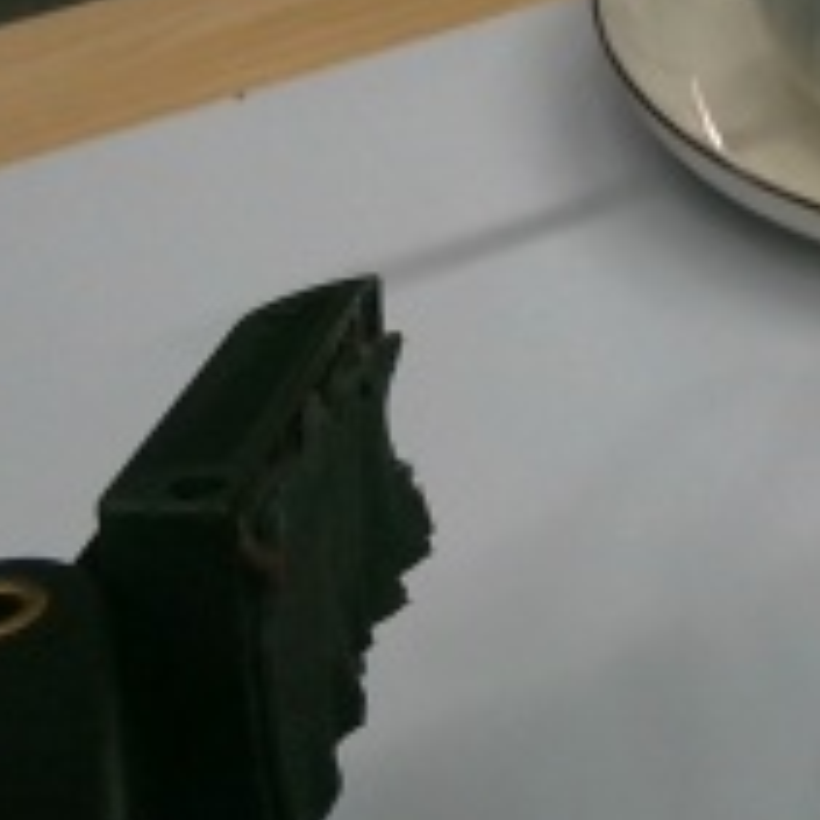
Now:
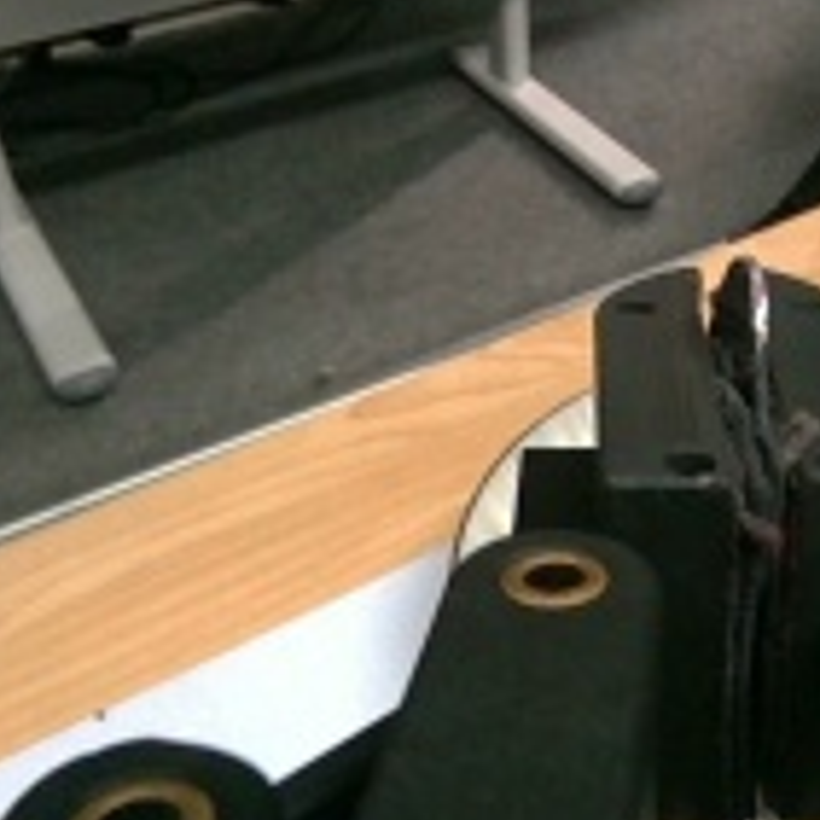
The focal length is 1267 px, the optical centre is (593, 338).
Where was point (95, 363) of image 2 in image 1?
hidden
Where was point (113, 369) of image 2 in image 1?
hidden
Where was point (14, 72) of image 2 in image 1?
out of view
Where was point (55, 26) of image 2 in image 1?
out of view
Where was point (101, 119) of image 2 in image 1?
out of view
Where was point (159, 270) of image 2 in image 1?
out of view
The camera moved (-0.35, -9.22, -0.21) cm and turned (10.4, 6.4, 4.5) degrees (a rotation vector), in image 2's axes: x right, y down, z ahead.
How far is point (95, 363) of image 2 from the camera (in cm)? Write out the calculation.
In image 1: hidden, so can't triangulate
Depth by eye: about 136.1 cm
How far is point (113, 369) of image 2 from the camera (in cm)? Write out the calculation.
In image 1: hidden, so can't triangulate
Depth by eye: about 137.5 cm
